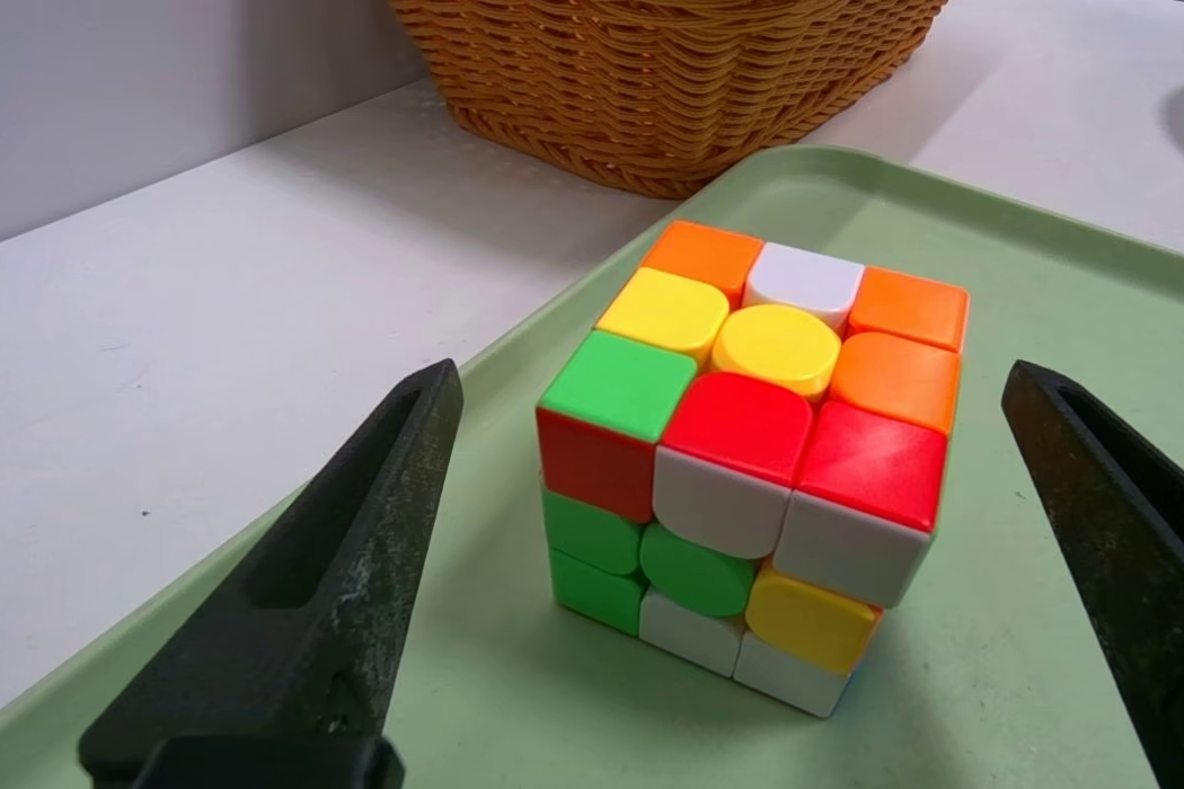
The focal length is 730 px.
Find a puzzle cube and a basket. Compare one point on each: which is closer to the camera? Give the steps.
Puzzle cube: at (747, 407), depth ~ 10.3 cm
Basket: at (632, 88), depth ~ 22.5 cm
Depths: 10.3 < 22.5
Answer: puzzle cube
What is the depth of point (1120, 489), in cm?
8.9
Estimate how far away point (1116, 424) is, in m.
0.101
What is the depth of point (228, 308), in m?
0.209
